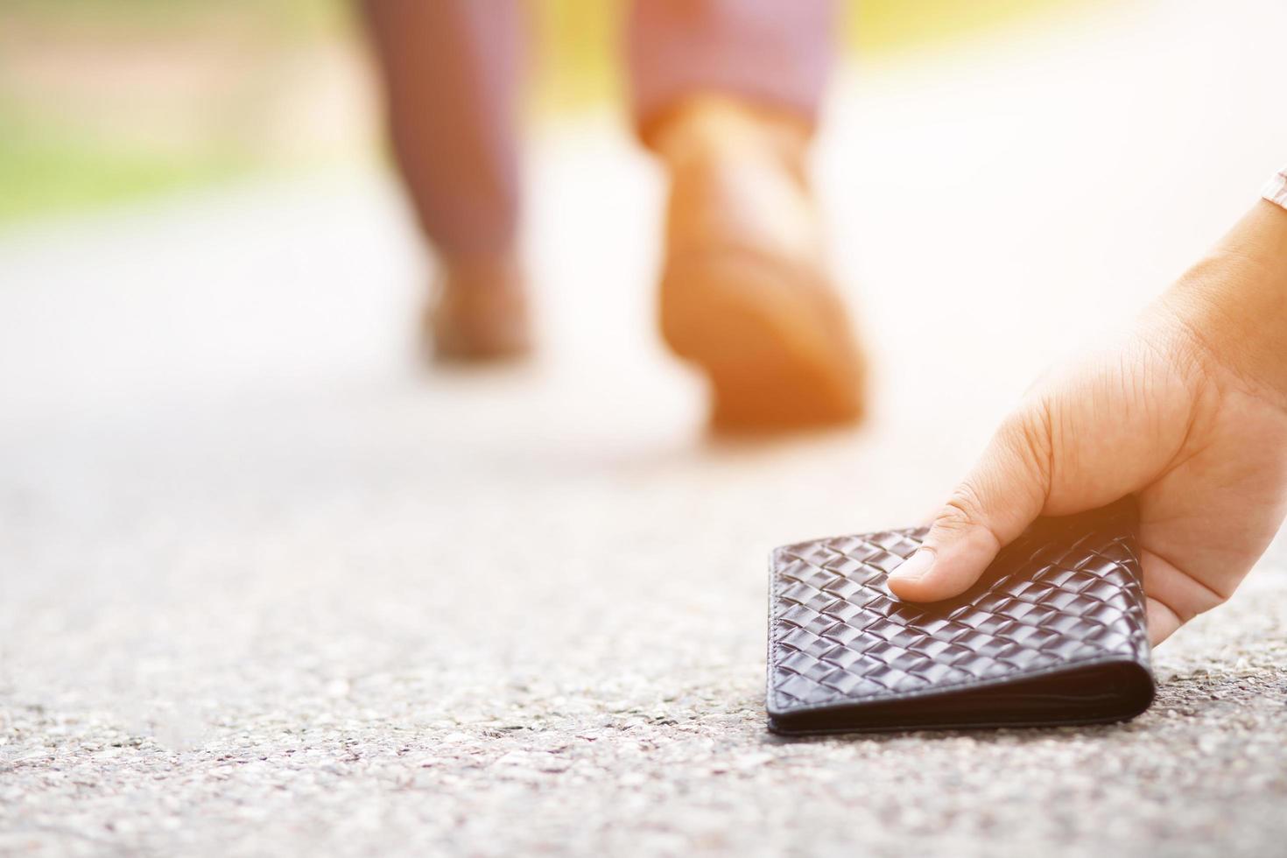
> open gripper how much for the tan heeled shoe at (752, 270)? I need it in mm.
Roughly 85 millimetres.
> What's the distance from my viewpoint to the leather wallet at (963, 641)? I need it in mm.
Roughly 557 millimetres.
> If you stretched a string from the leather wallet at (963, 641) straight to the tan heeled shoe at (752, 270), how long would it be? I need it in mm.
Roughly 410 millimetres.
